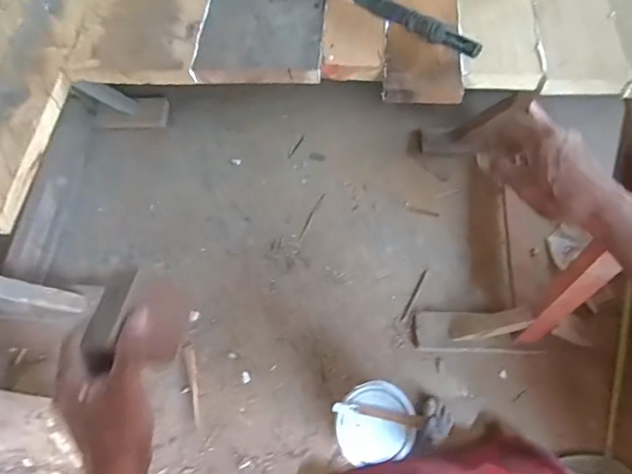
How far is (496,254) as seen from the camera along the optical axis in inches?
55.64

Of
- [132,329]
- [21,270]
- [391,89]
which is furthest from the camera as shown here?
[21,270]

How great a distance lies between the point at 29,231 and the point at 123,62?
1042 millimetres

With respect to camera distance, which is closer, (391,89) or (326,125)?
(391,89)

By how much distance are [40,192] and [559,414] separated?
1689 mm

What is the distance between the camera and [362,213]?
1584 mm

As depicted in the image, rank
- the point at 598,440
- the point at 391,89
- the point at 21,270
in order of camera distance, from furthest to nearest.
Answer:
the point at 21,270, the point at 598,440, the point at 391,89

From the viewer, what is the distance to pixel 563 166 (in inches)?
16.19

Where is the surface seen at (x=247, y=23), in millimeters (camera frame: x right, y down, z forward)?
(-100, -316, 713)

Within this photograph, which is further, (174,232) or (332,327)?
(174,232)

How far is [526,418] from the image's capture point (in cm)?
128.4

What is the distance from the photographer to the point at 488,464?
0.536 metres

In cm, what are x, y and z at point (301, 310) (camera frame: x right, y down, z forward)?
(-3.9, 21.6, 143.6)

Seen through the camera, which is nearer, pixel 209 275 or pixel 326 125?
pixel 209 275

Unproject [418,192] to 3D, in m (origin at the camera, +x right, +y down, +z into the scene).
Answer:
(0.351, -0.152, 1.606)

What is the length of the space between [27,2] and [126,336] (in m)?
0.636

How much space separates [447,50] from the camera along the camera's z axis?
0.640m

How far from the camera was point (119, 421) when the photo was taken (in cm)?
41.0

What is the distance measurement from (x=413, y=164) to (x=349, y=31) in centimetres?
99.5

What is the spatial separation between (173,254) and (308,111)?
0.675m

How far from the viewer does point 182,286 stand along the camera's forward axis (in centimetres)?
153.2

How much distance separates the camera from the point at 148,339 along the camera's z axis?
0.447m

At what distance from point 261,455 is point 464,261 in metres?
0.793
